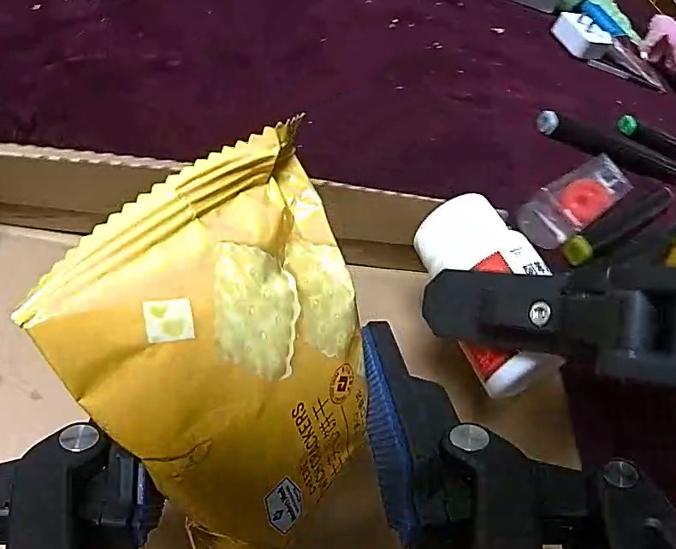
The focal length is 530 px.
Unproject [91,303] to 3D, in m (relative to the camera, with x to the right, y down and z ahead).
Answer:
(-0.032, 0.004, 0.064)

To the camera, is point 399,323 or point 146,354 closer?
point 146,354

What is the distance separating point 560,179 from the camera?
0.928ft

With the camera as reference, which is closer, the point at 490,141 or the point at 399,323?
the point at 399,323

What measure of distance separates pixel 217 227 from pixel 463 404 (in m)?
0.14

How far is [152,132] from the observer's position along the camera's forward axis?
0.657 ft

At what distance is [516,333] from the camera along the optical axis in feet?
0.40

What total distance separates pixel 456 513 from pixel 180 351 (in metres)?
0.05

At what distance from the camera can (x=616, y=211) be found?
272 mm

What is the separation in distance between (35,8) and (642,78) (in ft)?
1.67

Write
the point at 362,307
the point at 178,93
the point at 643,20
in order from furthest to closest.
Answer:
1. the point at 643,20
2. the point at 178,93
3. the point at 362,307

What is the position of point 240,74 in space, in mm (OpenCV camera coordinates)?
(-46, -96, 236)

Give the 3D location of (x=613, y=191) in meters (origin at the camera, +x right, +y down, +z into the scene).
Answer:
(0.164, -0.043, 0.277)

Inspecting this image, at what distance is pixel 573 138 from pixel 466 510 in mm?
286

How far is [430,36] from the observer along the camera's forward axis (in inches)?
12.55

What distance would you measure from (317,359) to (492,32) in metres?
0.35

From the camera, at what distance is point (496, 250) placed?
0.14 m

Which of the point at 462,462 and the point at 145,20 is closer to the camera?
the point at 462,462

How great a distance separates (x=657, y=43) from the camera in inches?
17.19

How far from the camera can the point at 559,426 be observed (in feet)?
0.65

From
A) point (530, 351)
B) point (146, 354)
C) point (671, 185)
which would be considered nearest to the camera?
point (146, 354)

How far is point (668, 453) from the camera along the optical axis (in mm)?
211

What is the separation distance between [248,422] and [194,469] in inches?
0.44
